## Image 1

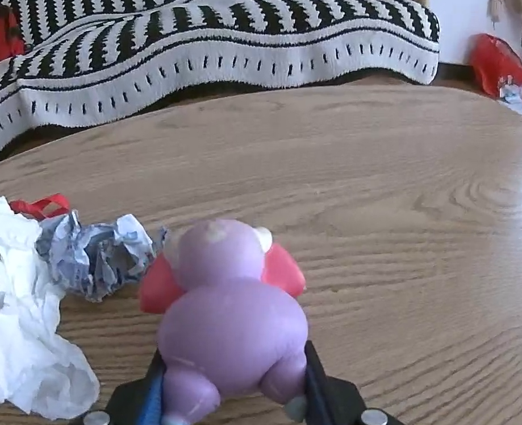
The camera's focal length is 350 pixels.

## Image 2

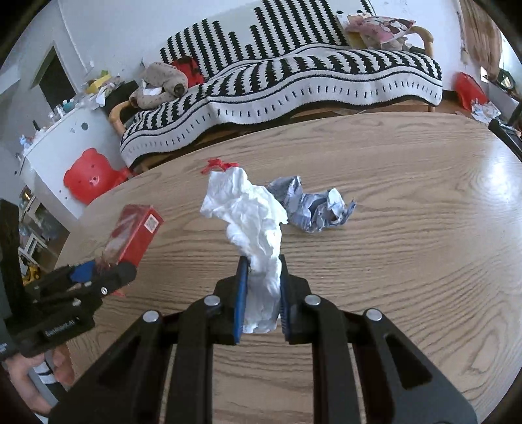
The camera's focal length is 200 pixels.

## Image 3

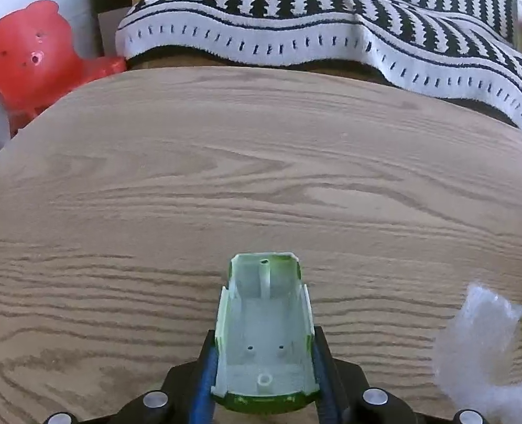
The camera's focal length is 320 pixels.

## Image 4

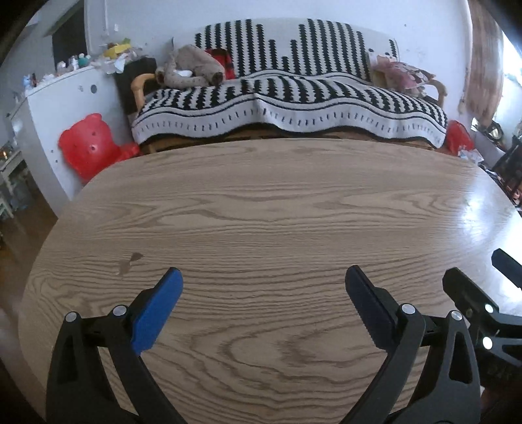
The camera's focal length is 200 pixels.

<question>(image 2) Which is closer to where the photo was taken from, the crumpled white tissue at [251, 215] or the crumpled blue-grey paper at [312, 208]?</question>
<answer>the crumpled white tissue</answer>
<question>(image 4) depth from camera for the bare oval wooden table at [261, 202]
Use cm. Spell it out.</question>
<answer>twenty-six centimetres</answer>
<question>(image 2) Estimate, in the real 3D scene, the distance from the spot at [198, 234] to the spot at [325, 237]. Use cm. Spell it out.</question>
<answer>fourteen centimetres</answer>
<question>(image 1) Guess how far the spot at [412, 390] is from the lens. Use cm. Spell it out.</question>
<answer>twelve centimetres</answer>
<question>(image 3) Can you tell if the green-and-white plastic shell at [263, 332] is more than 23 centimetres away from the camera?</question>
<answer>no</answer>
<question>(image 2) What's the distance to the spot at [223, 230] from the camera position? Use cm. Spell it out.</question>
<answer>twenty-two centimetres</answer>
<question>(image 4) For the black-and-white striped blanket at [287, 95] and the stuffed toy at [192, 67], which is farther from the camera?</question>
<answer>the stuffed toy</answer>
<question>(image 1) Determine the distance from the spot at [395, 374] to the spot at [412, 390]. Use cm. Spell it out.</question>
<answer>one centimetre</answer>
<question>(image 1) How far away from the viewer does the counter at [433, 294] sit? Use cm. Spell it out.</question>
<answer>fifteen centimetres</answer>
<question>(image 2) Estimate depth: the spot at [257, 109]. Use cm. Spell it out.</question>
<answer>sixty-nine centimetres</answer>
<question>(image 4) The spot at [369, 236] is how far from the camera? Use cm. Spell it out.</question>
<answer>twenty-one centimetres</answer>
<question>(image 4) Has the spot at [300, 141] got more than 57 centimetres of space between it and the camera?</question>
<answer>no</answer>
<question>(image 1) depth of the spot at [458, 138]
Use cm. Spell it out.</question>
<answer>twenty-seven centimetres</answer>
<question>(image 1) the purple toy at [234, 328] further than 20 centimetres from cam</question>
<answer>no</answer>
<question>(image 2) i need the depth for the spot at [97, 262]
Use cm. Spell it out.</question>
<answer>fifteen centimetres</answer>
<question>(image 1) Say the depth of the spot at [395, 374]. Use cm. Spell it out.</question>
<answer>thirteen centimetres</answer>
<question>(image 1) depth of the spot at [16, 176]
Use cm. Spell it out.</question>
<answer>twenty-eight centimetres</answer>
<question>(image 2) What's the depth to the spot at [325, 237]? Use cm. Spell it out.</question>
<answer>eighteen centimetres</answer>
